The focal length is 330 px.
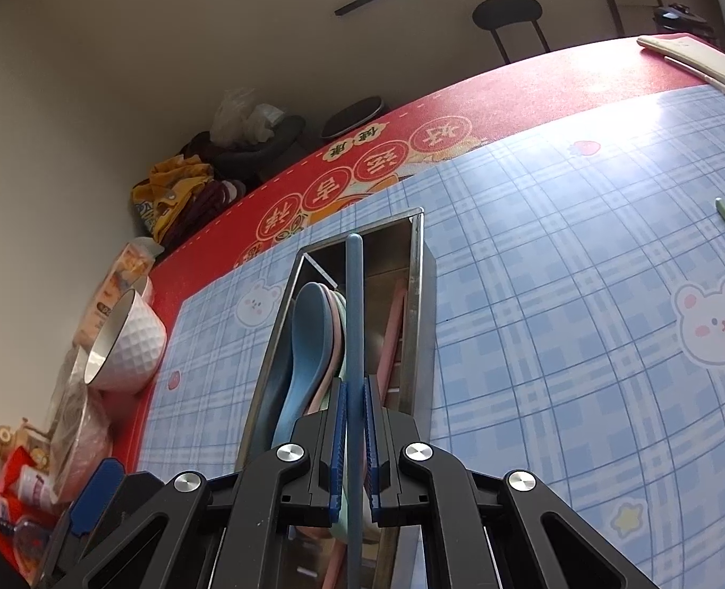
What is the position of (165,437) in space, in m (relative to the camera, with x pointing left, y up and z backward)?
(0.197, -0.141, -0.262)

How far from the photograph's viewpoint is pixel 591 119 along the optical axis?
21.2cm

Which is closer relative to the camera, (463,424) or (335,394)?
(335,394)

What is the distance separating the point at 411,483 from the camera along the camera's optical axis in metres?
0.068

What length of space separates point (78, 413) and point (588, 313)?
19.85 inches

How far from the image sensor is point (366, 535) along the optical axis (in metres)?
0.125

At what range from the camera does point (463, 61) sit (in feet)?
2.892

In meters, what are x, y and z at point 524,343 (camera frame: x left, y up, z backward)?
(-0.082, -0.024, -0.151)

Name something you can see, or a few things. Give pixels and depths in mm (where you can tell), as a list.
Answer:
- pink chopstick (392, 324): 196 mm
- utensil holder (424, 298)
- blue spoon (305, 330): 187 mm
- blue chopstick (355, 319): 124 mm

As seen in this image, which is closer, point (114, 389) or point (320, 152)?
point (114, 389)

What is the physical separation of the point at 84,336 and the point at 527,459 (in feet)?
2.392

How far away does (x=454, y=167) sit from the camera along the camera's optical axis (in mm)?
266

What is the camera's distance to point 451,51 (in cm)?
85.9

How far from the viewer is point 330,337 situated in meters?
0.175

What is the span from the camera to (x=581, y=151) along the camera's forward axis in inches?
7.85

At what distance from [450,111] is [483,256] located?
0.243m

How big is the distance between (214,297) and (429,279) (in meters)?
0.279
